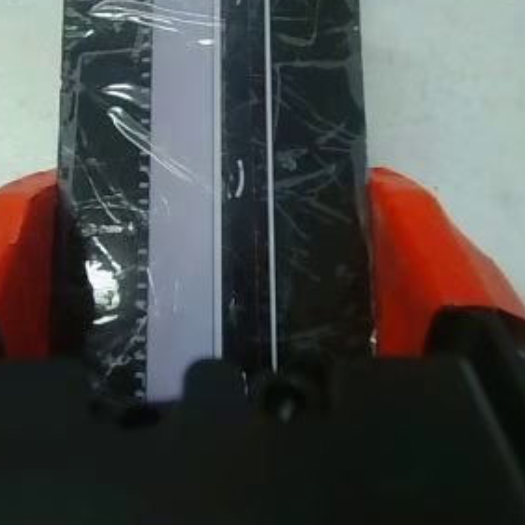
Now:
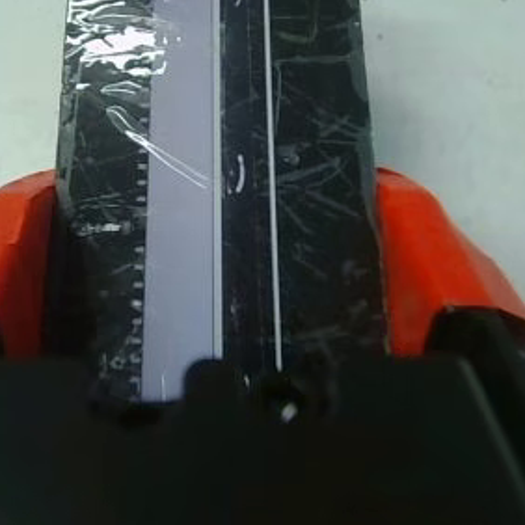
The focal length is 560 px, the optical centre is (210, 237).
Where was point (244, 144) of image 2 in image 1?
moved
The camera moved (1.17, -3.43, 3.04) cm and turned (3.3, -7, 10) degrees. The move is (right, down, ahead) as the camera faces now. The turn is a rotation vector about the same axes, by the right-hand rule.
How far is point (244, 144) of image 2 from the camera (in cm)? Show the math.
Same point in image 1: it moved, so can't triangulate
Depth ≈ 10.7 cm
